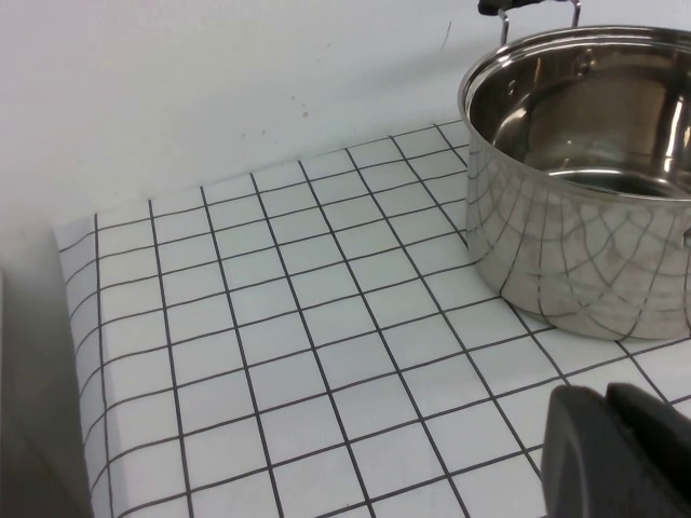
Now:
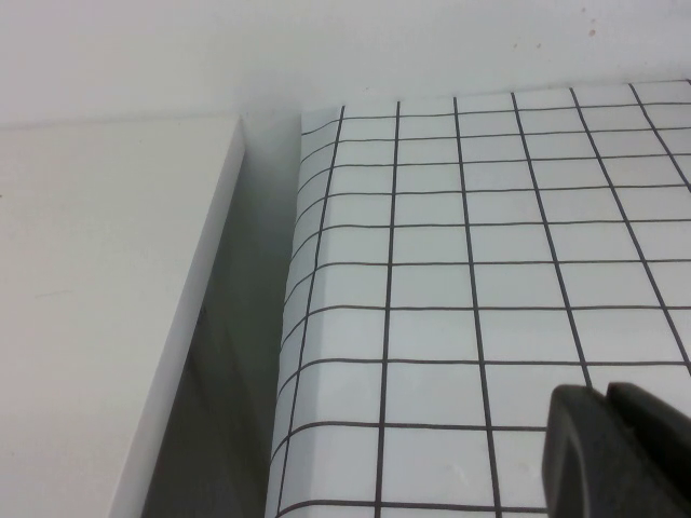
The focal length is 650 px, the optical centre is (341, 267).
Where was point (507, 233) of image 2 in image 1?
[271, 328]
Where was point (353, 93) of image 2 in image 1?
[102, 200]
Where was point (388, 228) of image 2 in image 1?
[166, 348]
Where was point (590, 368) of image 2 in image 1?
[353, 445]
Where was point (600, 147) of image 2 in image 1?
[332, 220]
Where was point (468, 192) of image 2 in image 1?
[231, 291]
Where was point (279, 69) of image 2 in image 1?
[19, 195]
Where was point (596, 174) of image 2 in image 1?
[332, 250]
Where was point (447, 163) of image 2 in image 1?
[208, 263]
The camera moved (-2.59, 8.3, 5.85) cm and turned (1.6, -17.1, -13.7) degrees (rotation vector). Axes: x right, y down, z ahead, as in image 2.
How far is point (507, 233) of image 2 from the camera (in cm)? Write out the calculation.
In image 1: (271, 328)
Lens distortion: small
Without the rotation = (271, 328) rotated by (-1.6, 17.1, 13.7) degrees = (450, 352)
Disparity in y = 352 - 233 = 119 px
Pixels from centre = 352 - 267 = 85 px
Depth = (focal length * move down - pixels from centre * move ahead) / disparity = (650 * 8.3 - 85 * 5.85) / 119 = (5395 - 497.25) / 119 = 4897.75 / 119 = 41.2 cm
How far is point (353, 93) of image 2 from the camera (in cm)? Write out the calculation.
In image 1: (102, 200)
Lens distortion: small
Without the rotation = (102, 200) rotated by (-1.6, 17.1, 13.7) degrees = (323, 192)
Disparity in y = 192 - 93 = 99 px
Pixels from centre = 192 - 267 = -75 px
Depth = (focal length * move down - pixels from centre * move ahead) / disparity = (650 * 8.3 - (-75) * 5.85) / 99 = (5395 - (-438.75)) / 99 = 5833.75 / 99 = 58.9 cm
